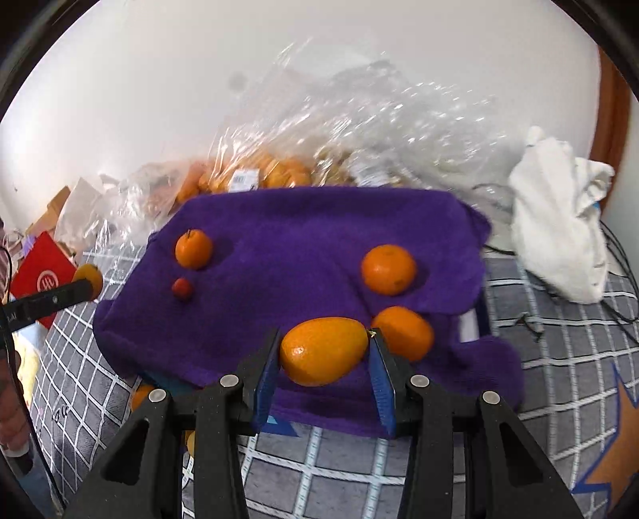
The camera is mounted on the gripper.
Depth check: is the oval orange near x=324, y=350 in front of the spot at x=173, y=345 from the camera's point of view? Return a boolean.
True
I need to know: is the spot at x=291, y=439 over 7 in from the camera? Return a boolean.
False
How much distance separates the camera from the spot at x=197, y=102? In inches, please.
12.5 in.
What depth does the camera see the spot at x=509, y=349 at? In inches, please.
4.4 in.
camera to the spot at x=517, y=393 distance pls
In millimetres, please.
98 mm.
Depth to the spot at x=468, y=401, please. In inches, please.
2.6 in.
